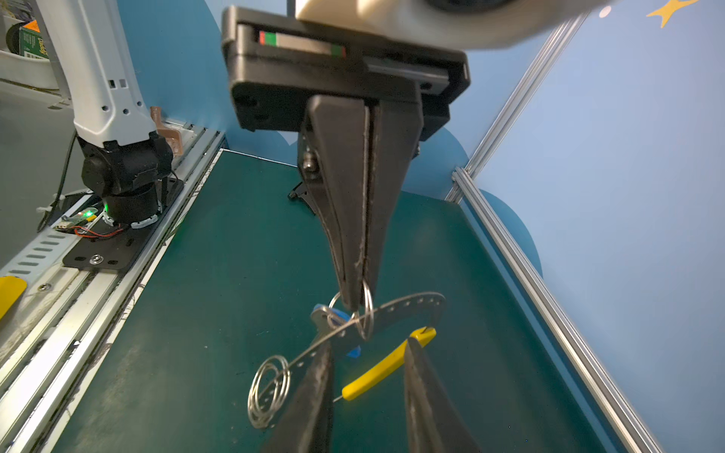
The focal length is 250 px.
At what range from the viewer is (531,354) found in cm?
50.1

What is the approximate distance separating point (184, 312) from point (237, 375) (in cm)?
11.2

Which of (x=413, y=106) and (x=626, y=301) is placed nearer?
(x=413, y=106)

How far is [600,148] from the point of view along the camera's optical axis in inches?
20.21

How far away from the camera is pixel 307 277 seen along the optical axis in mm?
456

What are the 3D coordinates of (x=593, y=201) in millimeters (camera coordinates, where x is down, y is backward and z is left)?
(-19, -513, -466)

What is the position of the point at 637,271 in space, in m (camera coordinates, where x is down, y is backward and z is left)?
(0.096, -0.439, -0.476)

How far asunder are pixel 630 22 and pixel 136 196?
0.93 metres

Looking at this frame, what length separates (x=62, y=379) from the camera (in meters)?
0.27

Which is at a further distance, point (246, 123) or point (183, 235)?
point (183, 235)

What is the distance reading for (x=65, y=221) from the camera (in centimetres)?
37.0

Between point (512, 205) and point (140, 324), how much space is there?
79.4 cm

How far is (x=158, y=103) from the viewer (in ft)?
2.09

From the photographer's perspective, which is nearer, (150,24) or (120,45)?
(120,45)

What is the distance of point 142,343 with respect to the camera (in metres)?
0.31

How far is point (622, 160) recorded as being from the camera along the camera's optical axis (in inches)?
18.77

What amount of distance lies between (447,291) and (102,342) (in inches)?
21.75

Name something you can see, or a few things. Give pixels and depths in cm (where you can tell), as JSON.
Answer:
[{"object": "small split ring", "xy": [371, 314]}, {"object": "yellow sleeve", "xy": [386, 369]}, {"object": "green mat", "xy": [219, 314], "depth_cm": 36.1}]
